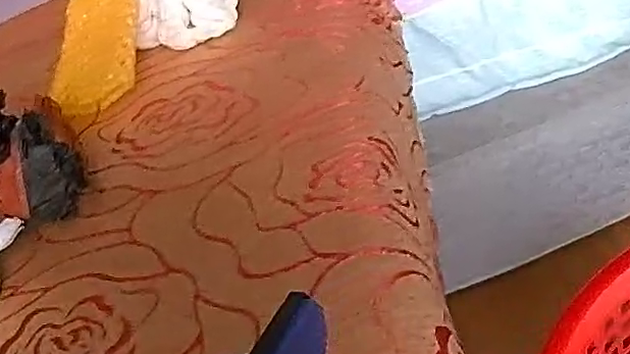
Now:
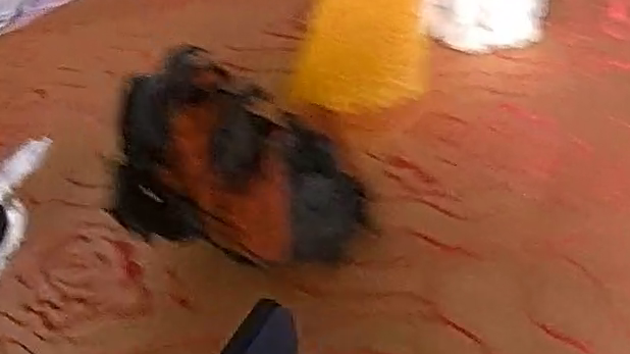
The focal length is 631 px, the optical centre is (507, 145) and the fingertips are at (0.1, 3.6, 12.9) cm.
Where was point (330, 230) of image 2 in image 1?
[56, 189]
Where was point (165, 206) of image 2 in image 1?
out of view
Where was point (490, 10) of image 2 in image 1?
[193, 11]
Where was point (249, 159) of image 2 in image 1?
out of view
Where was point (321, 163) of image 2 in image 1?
[42, 137]
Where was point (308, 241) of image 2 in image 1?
[41, 199]
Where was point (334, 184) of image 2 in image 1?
[51, 150]
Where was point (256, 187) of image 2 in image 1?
[3, 164]
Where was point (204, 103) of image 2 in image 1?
out of view
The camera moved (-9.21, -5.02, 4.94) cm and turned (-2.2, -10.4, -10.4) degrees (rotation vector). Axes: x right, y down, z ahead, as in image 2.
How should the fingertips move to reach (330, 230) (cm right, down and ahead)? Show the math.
Match in image 1: (56, 189)
Lens distortion: too large to triangulate
Estimated depth ≈ 20.3 cm
Right of the camera ≈ -5.9 cm
Down from the camera ≈ 2.8 cm
From the fingertips = (right, down, depth) - fingertips = (-5.9, 2.8, 20.3) - (0.1, 3.6, 12.9) = (-6.0, -0.8, 7.4) cm
Would the fingertips close on that exact spot? no
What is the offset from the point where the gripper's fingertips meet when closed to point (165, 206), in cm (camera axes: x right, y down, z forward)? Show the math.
Match in image 1: out of view, so can't triangulate
Estimated depth ≈ 19.7 cm
Right of the camera ≈ -12.0 cm
Down from the camera ≈ 2.2 cm
From the fingertips = (right, down, depth) - fingertips = (-12.0, 2.2, 19.7) - (0.1, 3.6, 12.9) = (-12.1, -1.4, 6.8) cm
Would the fingertips close on that exact spot? no
